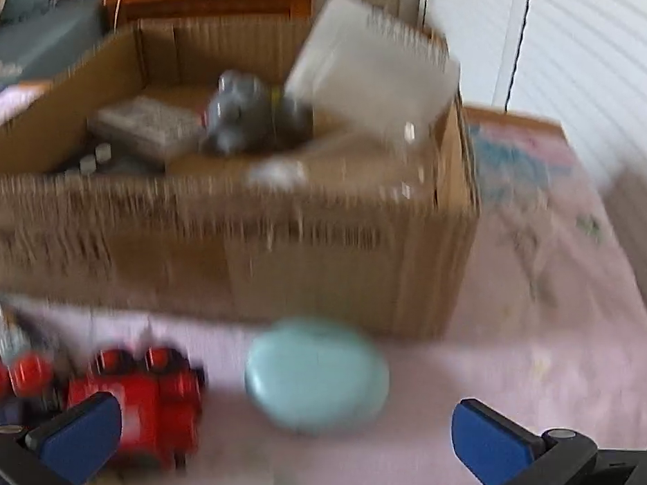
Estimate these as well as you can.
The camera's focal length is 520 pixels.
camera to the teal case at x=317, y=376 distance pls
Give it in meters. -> 0.199 meters
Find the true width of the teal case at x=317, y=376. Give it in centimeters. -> 5.8 centimeters
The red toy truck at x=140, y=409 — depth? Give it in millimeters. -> 179 millimeters
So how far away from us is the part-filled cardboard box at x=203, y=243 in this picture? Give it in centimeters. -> 20.5 centimeters
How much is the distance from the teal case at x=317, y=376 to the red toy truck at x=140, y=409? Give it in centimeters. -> 6.9 centimeters
